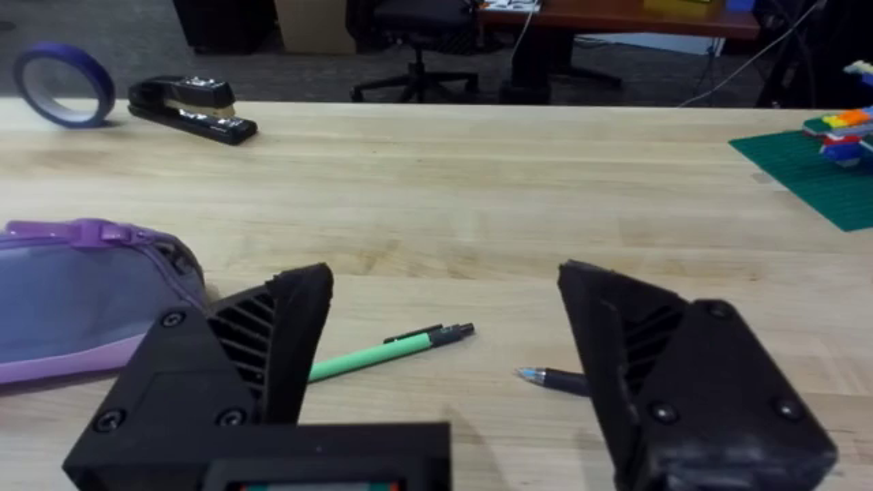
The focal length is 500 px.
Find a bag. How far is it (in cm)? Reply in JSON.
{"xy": [82, 293], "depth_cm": 30.6}
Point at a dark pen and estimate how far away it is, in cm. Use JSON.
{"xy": [553, 378], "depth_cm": 32.2}
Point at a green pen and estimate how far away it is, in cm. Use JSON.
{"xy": [389, 348], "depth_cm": 34.0}
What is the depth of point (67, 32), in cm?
375.4
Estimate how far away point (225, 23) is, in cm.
319.0
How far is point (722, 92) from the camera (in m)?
2.746
